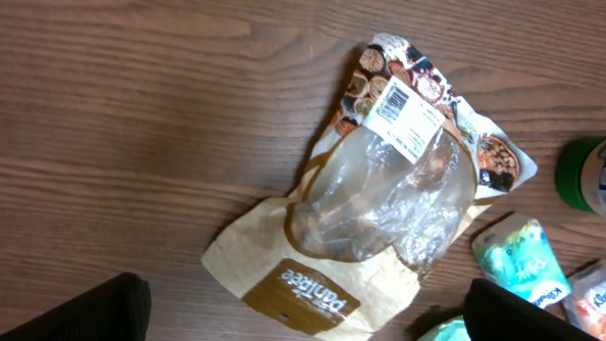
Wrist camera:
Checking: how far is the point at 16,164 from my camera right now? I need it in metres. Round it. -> 0.24
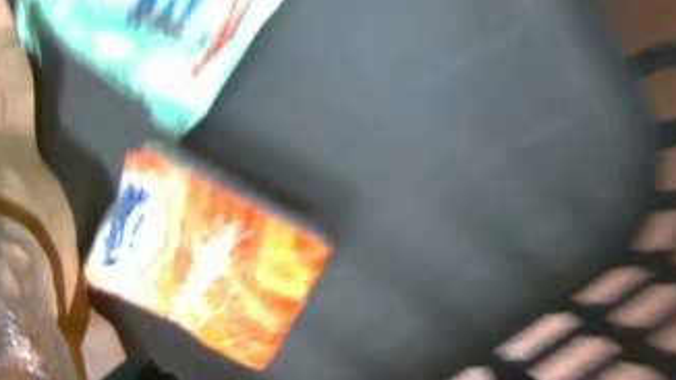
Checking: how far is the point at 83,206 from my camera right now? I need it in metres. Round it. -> 0.25
